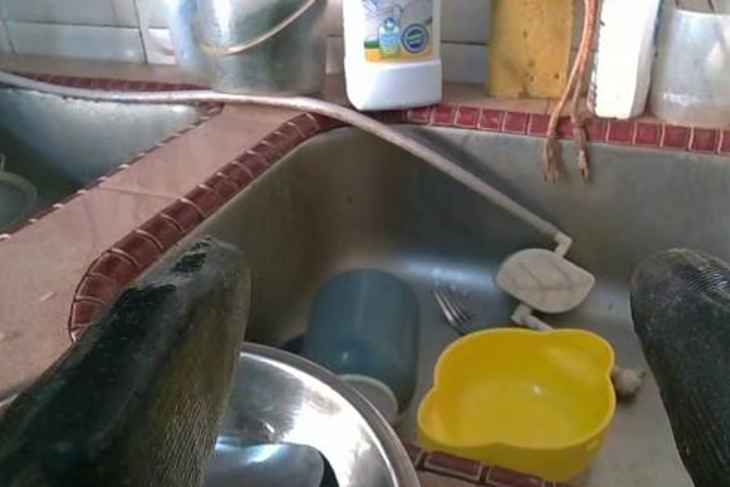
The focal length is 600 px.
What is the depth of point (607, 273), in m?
0.503
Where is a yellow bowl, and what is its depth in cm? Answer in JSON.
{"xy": [520, 399], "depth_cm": 38.9}
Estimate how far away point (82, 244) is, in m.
0.319
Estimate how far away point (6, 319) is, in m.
0.265
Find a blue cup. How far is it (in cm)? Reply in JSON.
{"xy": [362, 337], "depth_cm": 39.2}
